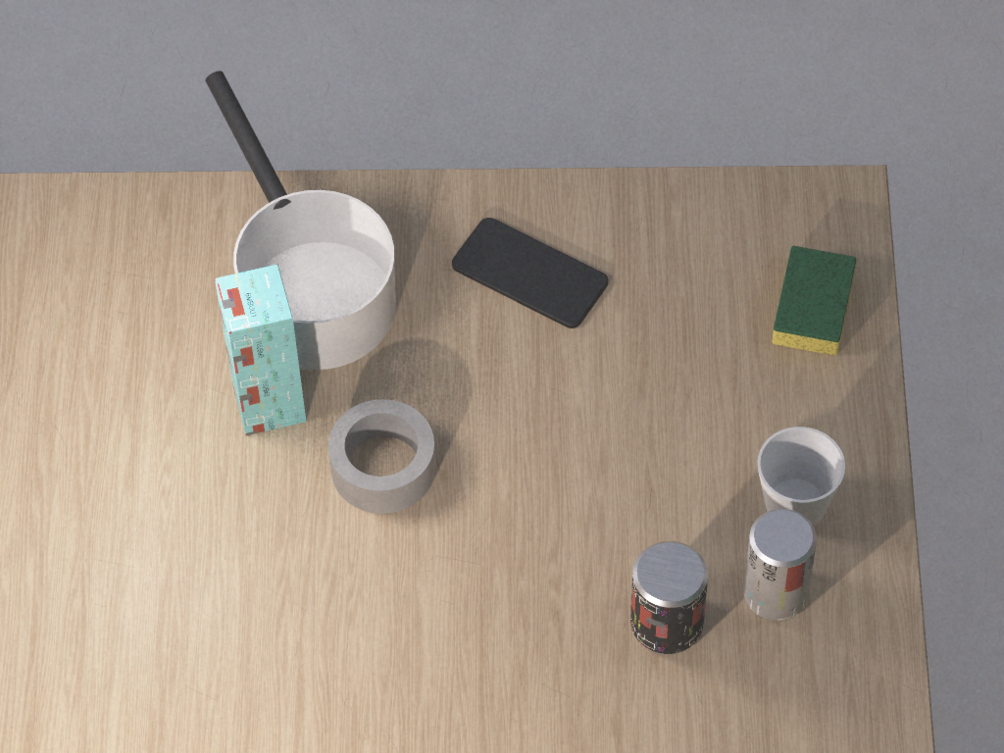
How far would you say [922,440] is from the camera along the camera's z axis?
13.118 ft

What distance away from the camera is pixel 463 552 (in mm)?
3180

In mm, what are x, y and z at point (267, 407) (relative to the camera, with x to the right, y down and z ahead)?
(-245, 32, 3221)

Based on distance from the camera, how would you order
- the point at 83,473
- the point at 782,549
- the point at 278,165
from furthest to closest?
the point at 278,165 → the point at 83,473 → the point at 782,549

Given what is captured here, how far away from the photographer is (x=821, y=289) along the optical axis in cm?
330.5

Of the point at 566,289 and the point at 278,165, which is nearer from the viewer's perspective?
the point at 566,289

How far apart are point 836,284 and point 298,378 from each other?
0.589 meters

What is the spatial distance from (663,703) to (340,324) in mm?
523

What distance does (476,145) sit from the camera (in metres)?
4.257

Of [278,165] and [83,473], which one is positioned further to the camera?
[278,165]

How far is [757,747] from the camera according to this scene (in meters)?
3.060

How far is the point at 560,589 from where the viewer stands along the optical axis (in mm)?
3156

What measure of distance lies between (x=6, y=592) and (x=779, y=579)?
0.789 metres

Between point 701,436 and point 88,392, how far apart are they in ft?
2.138

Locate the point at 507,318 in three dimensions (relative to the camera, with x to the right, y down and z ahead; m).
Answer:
(0.006, -0.063, 3.331)

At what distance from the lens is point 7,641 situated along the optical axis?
3.133 metres

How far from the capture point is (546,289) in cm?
334.0
